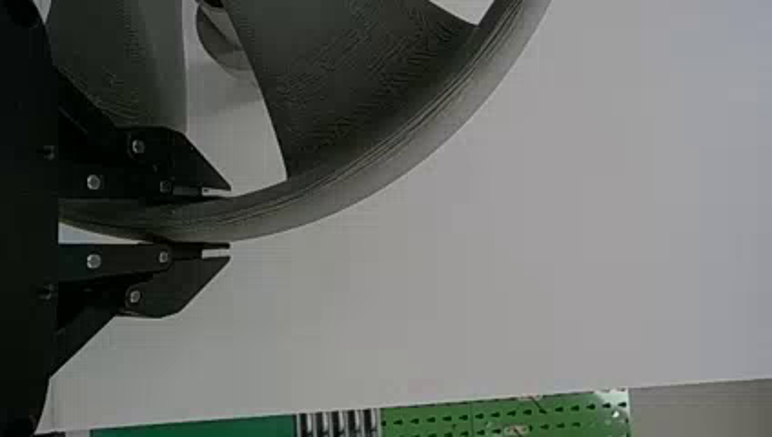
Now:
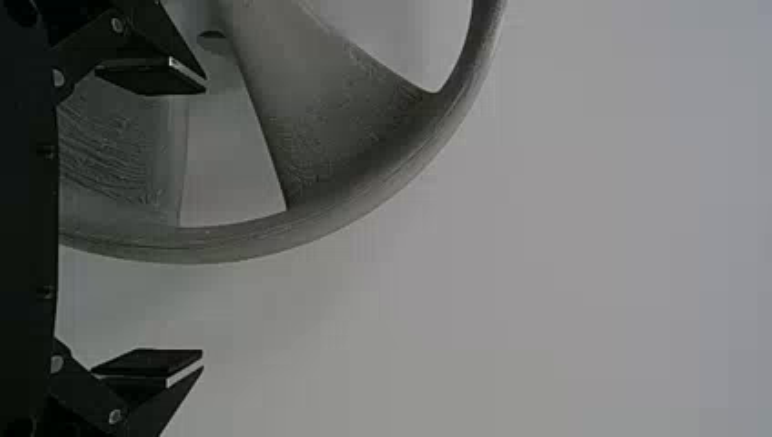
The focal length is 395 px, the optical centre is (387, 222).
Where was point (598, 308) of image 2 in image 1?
[535, 271]
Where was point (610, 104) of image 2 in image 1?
[545, 113]
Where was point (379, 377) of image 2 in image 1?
[368, 329]
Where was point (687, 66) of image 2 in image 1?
[603, 82]
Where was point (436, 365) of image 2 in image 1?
[412, 318]
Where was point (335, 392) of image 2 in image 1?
[334, 342]
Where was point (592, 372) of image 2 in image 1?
[531, 319]
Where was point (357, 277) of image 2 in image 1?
[349, 252]
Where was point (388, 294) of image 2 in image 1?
[374, 264]
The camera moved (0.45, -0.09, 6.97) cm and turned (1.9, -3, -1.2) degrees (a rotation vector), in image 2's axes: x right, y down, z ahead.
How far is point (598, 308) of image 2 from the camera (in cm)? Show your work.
Match in image 1: (535, 271)
Lens distortion: small
Corrected for the turn = (535, 271) rotated by (-1.9, 3, 1.2) degrees = (559, 289)
Disparity in x = 559 - 598 = -39 px
Pixels from centre = 559 - 387 = 172 px
Depth = (focal length * move right - pixels from centre * move ahead) / disparity = (395 * 0.45 - 172 * 6.97) / (-39) = (177.75 - 1198.84) / (-39) = -1021.09 / (-39) = 26.2 cm
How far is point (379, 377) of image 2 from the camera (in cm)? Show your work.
Match in image 1: (368, 329)
Lens distortion: small
Corrected for the turn = (368, 329) rotated by (-1.9, 3, 1.2) degrees = (386, 343)
Disparity in y = 343 - 377 = -34 px
Pixels from centre = 343 - 222 = 121 px
Depth = (focal length * move down - pixels from centre * move ahead) / disparity = (395 * (-0.09) - 121 * 6.97) / (-34) = (-35.55 - 843.37) / (-34) = -878.92 / (-34) = 25.9 cm
